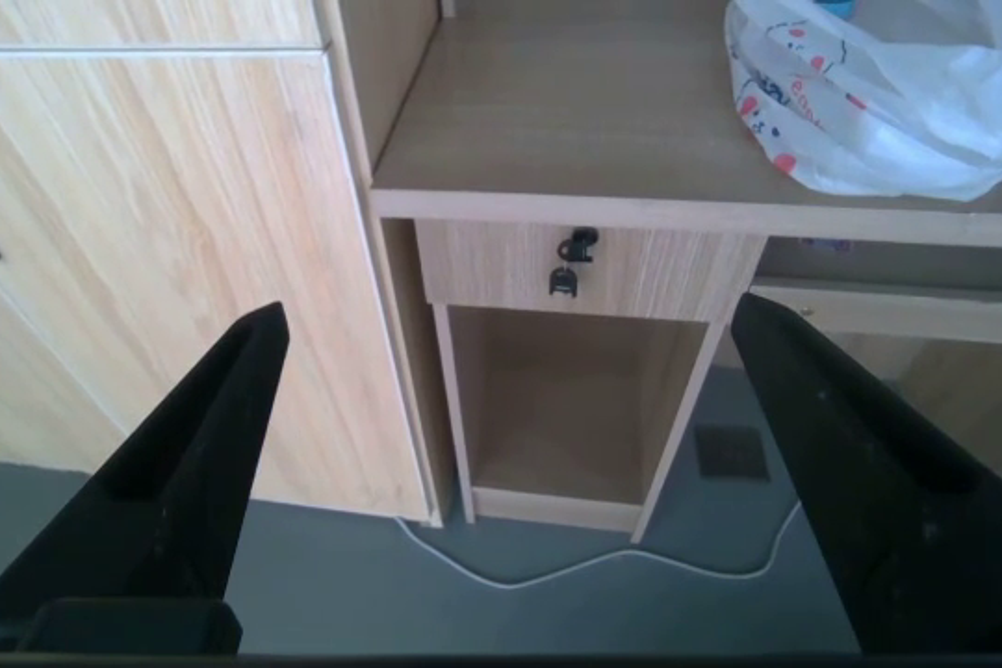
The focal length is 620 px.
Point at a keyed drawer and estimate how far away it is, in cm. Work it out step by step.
Location: (670, 275)
Edges: (421, 262), (749, 279)
Size in pixels = sqrt((749 - 421)^2 + (279 - 262)^2) = 328 px
True size ≈ 28.0 cm
Distance from the camera = focal length * true size / size in pixels = 620 * 28.0 / 328 = 52.9 cm
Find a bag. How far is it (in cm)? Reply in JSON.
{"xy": [889, 101], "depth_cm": 38.4}
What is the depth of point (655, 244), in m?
0.504
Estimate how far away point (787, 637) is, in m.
0.879
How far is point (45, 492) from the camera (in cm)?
102.7
